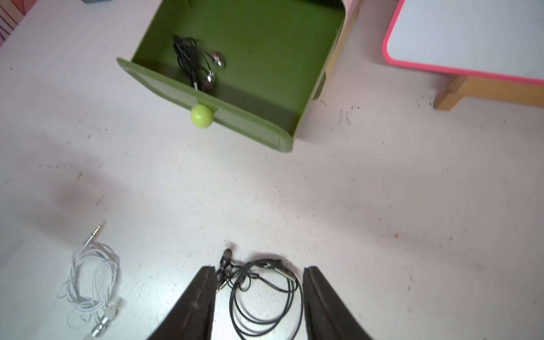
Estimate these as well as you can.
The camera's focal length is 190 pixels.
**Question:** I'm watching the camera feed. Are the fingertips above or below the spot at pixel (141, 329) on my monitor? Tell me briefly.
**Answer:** In the 2D image, the fingertips are above the spot at pixel (141, 329).

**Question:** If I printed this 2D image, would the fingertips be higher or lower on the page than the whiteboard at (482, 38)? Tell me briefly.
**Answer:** The fingertips are lower in the 2D image.

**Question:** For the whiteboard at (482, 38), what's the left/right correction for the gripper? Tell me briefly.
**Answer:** That's 9.9 in right.

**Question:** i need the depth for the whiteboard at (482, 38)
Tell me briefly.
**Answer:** Around 8.6 in.

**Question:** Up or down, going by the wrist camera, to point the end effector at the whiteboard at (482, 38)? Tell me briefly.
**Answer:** Direction: up.

